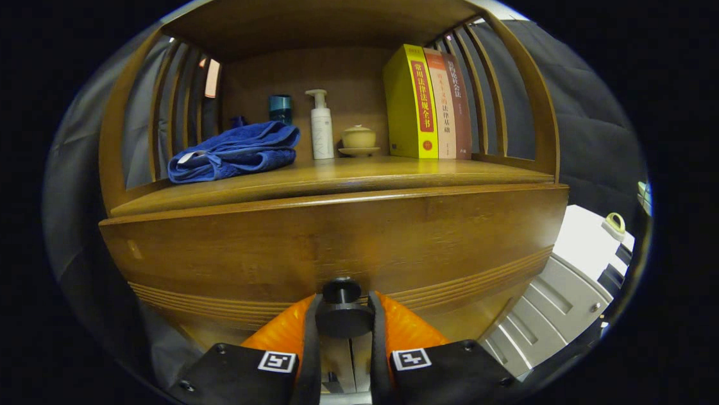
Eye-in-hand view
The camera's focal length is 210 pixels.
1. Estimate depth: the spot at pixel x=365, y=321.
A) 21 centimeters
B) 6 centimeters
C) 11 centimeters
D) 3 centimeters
C) 11 centimeters
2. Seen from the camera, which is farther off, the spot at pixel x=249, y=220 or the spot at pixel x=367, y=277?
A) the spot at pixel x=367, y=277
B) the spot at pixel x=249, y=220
A) the spot at pixel x=367, y=277
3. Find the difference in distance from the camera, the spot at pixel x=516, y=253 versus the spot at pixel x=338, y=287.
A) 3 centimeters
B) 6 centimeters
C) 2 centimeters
A) 3 centimeters
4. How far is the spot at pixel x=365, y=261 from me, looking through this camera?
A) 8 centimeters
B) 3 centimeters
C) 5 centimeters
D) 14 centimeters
D) 14 centimeters
